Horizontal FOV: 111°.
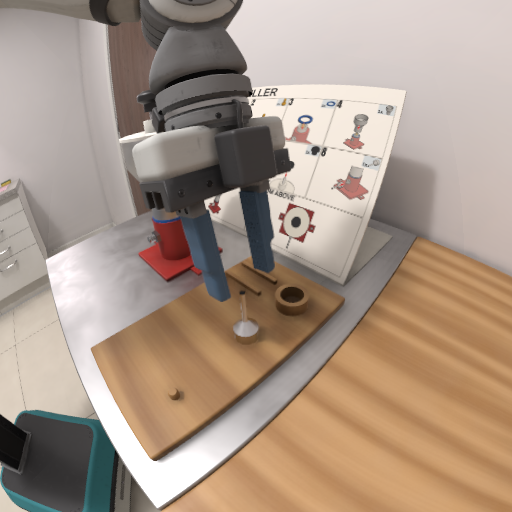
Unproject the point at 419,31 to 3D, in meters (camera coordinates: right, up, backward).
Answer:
(0.286, 0.393, -0.280)

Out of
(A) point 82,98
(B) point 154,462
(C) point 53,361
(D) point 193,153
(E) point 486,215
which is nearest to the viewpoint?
(D) point 193,153

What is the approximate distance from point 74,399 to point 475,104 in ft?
5.706

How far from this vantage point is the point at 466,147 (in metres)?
0.332

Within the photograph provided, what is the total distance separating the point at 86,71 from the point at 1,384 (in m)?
2.363

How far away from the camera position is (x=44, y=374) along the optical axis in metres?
1.055

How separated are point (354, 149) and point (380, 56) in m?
0.239

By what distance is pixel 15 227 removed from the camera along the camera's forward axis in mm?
1318

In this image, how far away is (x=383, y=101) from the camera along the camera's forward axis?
0.311m

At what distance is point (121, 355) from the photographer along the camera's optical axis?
25.3 centimetres

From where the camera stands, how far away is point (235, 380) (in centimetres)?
23.1

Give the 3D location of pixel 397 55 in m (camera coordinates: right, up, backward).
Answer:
(0.258, 0.365, -0.335)

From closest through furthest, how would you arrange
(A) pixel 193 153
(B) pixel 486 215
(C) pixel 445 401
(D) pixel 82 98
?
(A) pixel 193 153
(C) pixel 445 401
(B) pixel 486 215
(D) pixel 82 98

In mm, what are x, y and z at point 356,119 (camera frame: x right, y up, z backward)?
(150, 204, -340)

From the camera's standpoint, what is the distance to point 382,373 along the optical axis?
234 millimetres

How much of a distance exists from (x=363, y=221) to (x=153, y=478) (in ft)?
1.223

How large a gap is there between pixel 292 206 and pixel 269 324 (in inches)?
7.92

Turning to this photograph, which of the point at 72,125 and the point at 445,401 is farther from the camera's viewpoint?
the point at 72,125

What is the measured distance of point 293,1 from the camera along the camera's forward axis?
1.292 ft

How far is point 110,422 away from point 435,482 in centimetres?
30.3

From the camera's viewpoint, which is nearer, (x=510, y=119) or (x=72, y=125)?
(x=510, y=119)

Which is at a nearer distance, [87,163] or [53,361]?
[53,361]

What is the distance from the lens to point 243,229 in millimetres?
477
